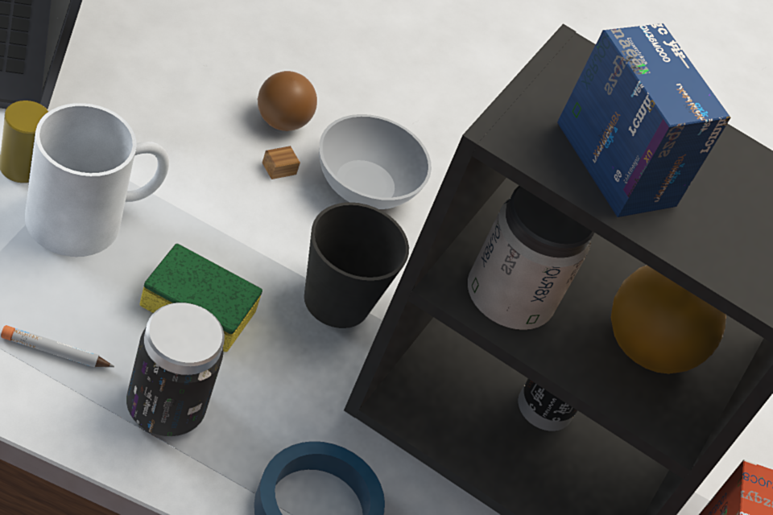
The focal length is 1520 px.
- Checking: how far is the cylinder at [19, 139] from the ball at [287, 100] (meters)?
- 0.26 m
- Can you tell if the cylinder at [19, 139] is more than 3 m away from the camera?
- no
- What distance is the jar at [527, 261] from the camera at (meters)?
- 1.08 m
- How much extra distance from the camera does the block at [281, 162] have compared with pixel [150, 377] (meters)?
- 0.25 m
- does pixel [704, 398] sit closer to the lens than pixel [421, 332] does
- yes
- Camera-to-ball at [287, 100] range (meters)?
- 1.42 m
- From where this photo was taken, how far away is pixel [469, 459] (meters)?
- 1.25 m
- Along the viewing direction, how far away is pixel [356, 428] (meters)?
- 1.26 m
